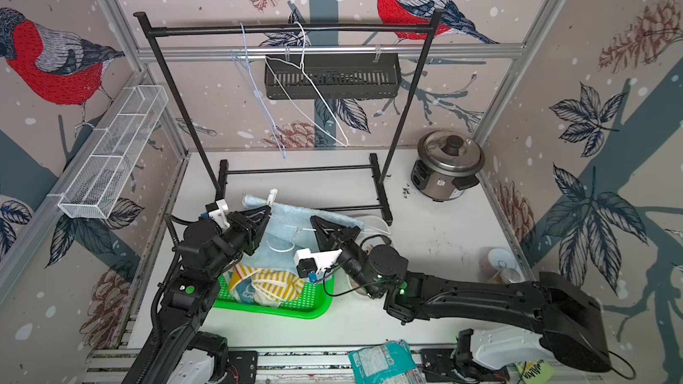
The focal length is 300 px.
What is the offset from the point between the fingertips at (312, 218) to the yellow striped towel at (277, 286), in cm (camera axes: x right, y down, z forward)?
-9.5, 20.2, 13.4
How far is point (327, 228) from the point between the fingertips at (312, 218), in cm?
3.8
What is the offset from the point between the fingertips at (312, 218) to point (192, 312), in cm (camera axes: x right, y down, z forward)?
-20.5, 13.6, -16.8
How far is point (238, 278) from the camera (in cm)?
81.3
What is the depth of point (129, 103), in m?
0.880
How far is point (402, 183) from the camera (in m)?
1.121
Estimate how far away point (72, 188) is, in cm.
66.8
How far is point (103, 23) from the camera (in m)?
0.846
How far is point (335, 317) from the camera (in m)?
0.838
